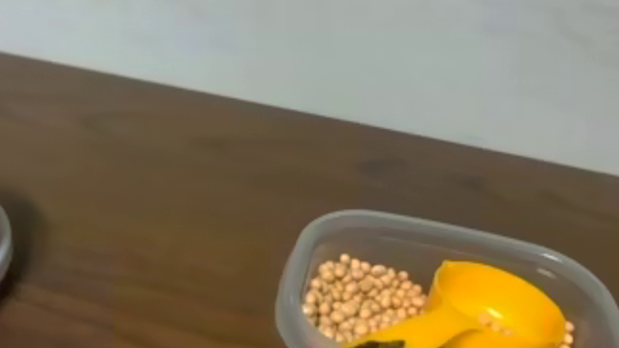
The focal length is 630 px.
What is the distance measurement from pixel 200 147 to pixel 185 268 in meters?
0.163

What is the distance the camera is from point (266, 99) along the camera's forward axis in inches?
24.57

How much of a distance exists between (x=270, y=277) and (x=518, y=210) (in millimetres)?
250

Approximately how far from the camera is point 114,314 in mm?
340

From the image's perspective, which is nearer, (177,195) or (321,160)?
(177,195)

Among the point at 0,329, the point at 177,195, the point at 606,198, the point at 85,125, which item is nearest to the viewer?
the point at 0,329

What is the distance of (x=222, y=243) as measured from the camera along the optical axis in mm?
410

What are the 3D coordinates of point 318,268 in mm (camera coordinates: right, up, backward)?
(5, -46, -303)

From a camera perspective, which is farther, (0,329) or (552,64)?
(552,64)

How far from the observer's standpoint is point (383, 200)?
0.496m

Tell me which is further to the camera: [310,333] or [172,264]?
[172,264]

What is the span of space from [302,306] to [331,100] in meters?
0.377

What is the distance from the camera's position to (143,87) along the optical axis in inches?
24.18

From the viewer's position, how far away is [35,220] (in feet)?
1.328

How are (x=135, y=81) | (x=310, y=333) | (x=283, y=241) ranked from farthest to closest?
1. (x=135, y=81)
2. (x=283, y=241)
3. (x=310, y=333)

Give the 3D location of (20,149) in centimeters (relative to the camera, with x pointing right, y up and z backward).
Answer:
(-21.4, 1.8, -48.1)

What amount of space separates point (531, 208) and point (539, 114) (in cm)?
11.7

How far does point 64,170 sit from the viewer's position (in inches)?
18.28

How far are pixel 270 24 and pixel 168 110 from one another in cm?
12.3

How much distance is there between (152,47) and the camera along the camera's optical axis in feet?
2.011

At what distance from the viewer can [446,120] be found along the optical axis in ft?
2.023

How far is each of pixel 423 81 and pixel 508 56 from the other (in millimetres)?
82

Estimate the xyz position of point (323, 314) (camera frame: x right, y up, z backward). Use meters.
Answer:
(0.007, -0.063, -0.276)
